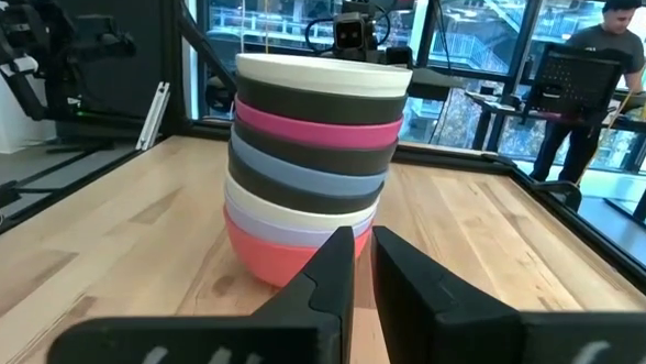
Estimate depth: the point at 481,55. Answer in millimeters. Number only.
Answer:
3636
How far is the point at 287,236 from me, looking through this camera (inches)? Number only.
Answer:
11.6
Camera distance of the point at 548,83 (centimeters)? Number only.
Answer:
211.3
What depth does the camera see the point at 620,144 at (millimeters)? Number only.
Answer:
3664
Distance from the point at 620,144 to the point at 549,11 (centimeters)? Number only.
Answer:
158.8
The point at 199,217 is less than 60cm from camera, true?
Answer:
Yes
